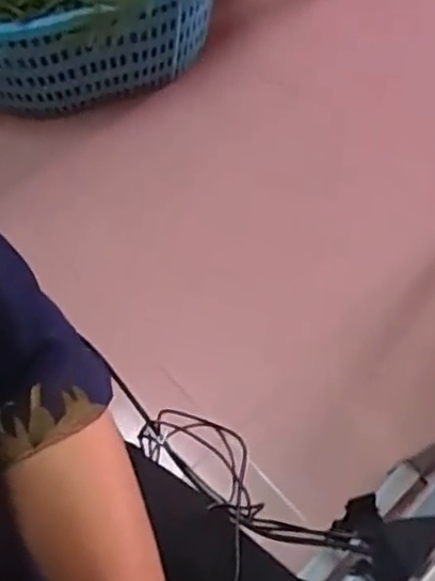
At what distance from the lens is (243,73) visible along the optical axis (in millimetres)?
1373

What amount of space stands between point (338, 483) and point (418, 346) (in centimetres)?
31.2

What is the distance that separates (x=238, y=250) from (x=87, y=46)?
0.480m

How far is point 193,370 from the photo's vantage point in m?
1.336

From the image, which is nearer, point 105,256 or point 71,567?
point 71,567

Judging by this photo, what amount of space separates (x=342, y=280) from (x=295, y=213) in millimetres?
171

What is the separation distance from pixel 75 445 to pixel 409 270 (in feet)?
3.765

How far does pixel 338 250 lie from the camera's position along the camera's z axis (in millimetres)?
1382

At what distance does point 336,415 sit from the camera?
130.8 cm

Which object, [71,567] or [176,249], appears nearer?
[71,567]

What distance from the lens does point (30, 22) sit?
108.0 cm

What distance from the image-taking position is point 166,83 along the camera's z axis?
1.388 metres

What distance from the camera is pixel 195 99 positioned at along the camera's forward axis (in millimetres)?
1376

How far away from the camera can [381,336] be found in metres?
1.359

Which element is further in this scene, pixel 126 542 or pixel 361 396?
pixel 361 396

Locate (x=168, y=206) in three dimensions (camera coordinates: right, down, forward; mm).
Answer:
(-98, -170, 1342)

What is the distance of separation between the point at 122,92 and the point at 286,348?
2.049ft

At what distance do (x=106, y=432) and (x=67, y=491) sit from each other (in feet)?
0.125

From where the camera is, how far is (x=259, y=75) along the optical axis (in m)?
1.372

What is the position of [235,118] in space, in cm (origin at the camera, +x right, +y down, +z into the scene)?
(3.7, -35.7, 136.8)

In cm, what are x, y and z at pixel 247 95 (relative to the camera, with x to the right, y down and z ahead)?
(6.4, -40.6, 137.1)
